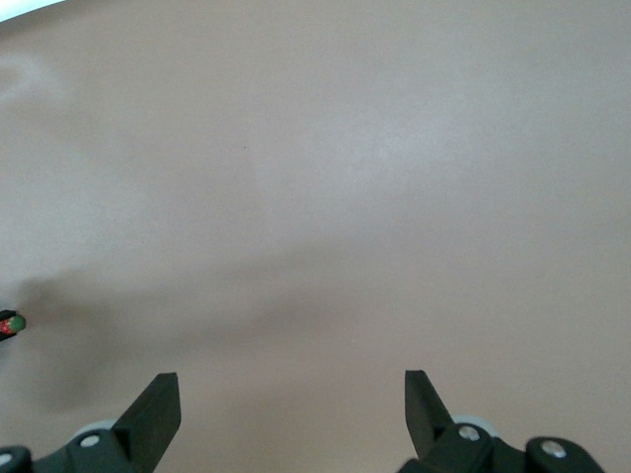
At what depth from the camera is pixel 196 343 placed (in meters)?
0.644

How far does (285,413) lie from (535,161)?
22.47 inches

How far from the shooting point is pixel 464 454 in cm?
9.6

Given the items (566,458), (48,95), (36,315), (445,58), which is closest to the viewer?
(566,458)

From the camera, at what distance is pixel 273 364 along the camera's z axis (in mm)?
640

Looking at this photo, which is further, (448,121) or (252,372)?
(252,372)

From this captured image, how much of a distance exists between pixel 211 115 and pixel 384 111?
265 mm

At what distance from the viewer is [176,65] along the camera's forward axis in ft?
1.933

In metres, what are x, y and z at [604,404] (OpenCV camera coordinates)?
(0.469, 0.272, 0.613)

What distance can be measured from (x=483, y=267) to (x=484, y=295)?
45mm

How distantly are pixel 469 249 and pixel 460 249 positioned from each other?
0.045 feet

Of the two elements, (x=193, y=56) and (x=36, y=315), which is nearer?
(x=193, y=56)

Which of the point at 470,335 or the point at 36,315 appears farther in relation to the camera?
the point at 36,315

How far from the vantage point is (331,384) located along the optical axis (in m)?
0.638

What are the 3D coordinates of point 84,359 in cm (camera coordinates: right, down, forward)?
(-39.9, 21.3, 66.1)

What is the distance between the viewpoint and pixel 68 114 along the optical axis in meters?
0.610

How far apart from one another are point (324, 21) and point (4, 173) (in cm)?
57.0

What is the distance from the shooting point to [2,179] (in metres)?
0.629

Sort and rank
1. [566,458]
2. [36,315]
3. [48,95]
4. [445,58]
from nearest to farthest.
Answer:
[566,458]
[445,58]
[48,95]
[36,315]

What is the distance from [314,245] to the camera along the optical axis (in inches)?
24.04

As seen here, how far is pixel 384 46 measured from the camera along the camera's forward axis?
1.854 ft

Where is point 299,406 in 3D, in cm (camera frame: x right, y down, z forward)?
(-2.8, 28.7, 64.7)

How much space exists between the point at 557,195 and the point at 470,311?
22.0 cm
